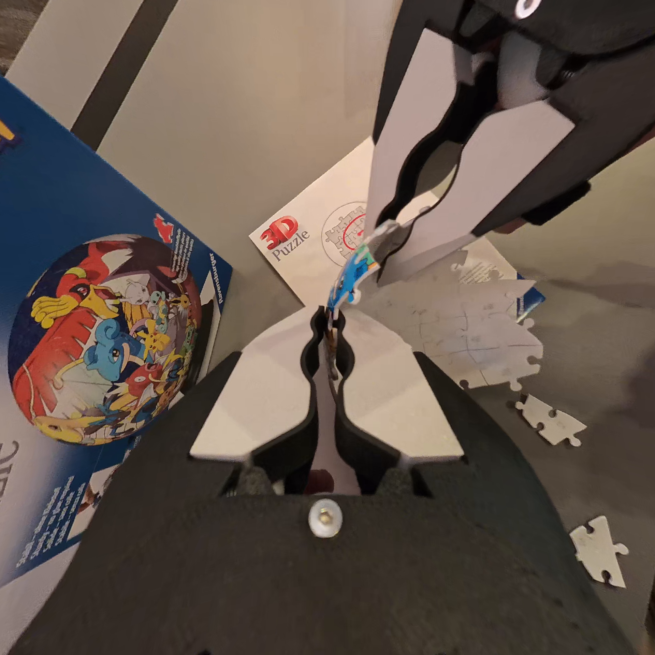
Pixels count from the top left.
camera distance the grey tabletop near (x=248, y=106) minus the point at (x=391, y=425) (mm): 217
the point at (x=307, y=402) camera range (mm): 76
which nearer the point at (x=442, y=207) vs the point at (x=297, y=65): point at (x=442, y=207)
depth to the point at (x=539, y=315) (mm): 214
estimated depth of the point at (x=538, y=145) (mm): 89
